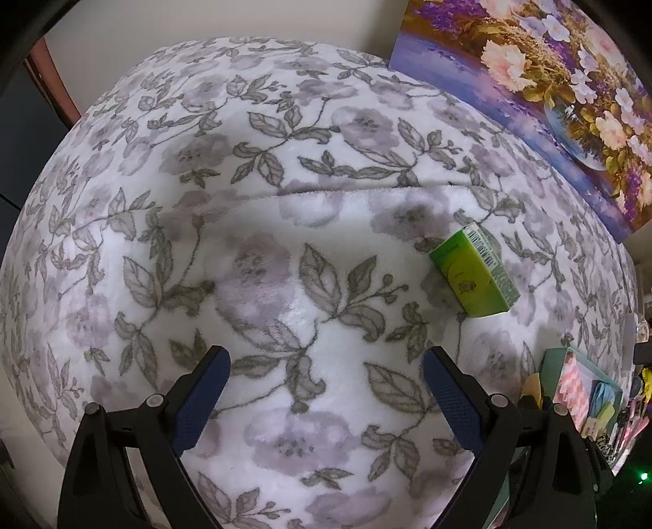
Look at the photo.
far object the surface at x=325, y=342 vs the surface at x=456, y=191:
surface at x=456, y=191
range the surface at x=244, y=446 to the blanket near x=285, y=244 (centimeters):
15.1
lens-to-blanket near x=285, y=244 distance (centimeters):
17.9
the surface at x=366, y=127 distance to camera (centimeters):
21.6
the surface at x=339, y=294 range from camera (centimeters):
17.4
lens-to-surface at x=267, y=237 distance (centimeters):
17.8
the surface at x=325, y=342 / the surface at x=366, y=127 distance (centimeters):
20.5
